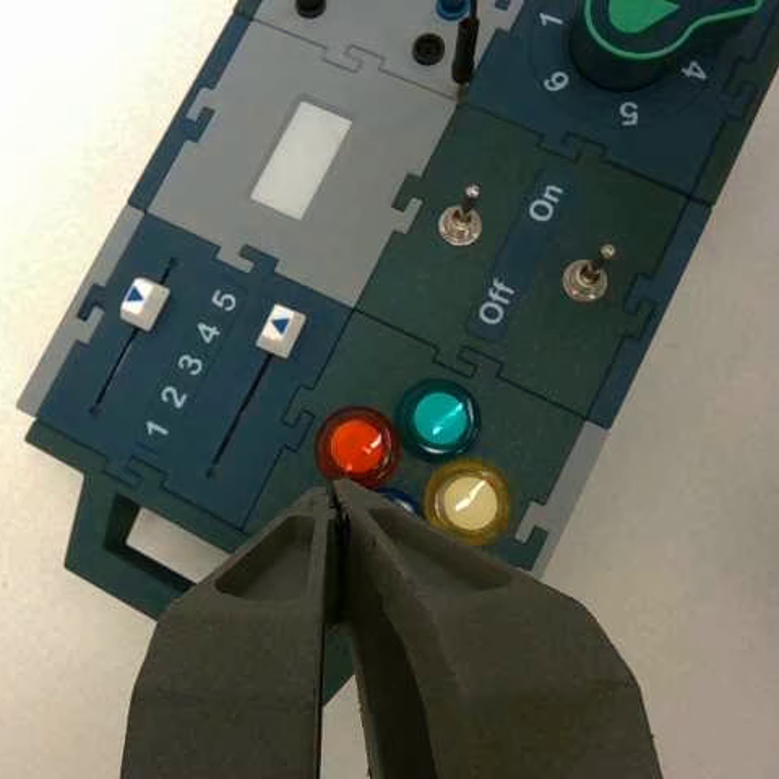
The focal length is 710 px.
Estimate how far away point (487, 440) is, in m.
0.274
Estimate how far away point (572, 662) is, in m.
0.072
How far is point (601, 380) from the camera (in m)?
0.272
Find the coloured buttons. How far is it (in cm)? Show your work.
Position in the image: (438, 419)
Edge pixels: (396, 421), (479, 421)
Apparent span = 479 − 396 = 83 px
Actual span ≈ 3.1 cm
Depth = focal length × actual span / apparent span = 710 × 3.1 / 83 = 26.5 cm
